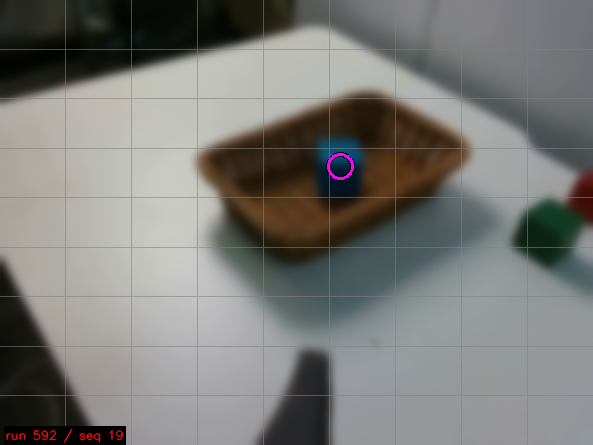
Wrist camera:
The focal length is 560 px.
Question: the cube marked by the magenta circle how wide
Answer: 5.4 cm

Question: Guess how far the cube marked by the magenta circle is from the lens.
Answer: 65.2 cm

